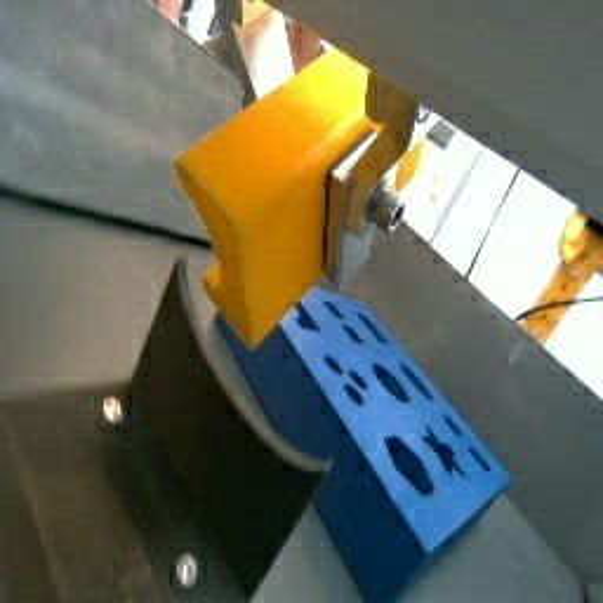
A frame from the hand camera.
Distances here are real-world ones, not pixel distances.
est. distance the spot at [88, 505] to the spot at [312, 467]	100 mm.
est. distance the spot at [34, 394] to the spot at [123, 43]	321 mm.
est. distance the spot at [451, 232] to the spot at [302, 359]	1914 mm.
closer: the spot at [312, 467] or the spot at [302, 359]	The spot at [312, 467].
the spot at [88, 505] depth value	161 mm.
distance from camera to the spot at [302, 267]	130 mm.
